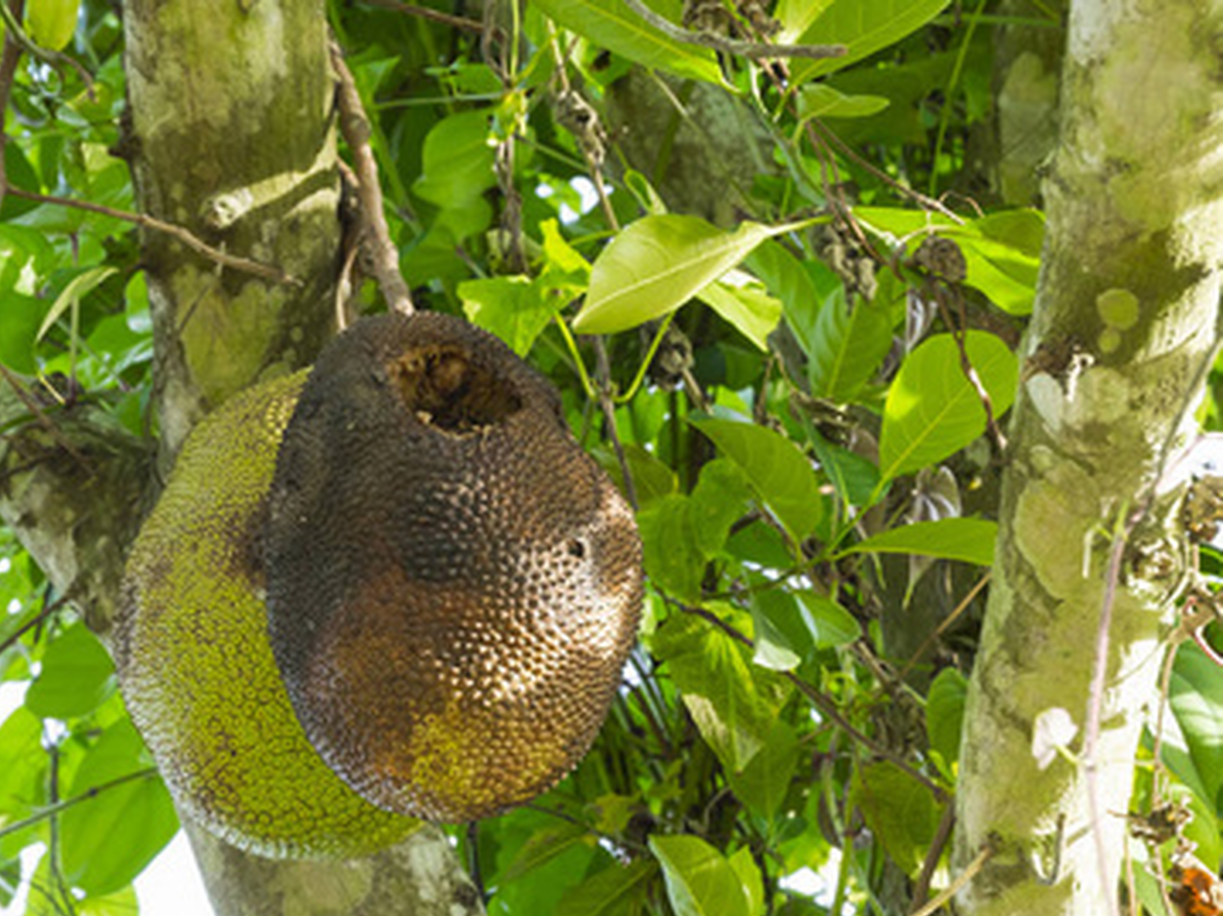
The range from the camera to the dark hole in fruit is 1.78 m.
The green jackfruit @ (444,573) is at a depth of 1.64 m.
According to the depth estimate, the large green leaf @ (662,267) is 1.72 m from the camera.
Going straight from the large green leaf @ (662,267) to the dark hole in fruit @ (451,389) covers 0.17 m.
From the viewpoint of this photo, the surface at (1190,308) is 1.55 m away.
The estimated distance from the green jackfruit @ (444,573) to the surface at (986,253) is 0.49 m.
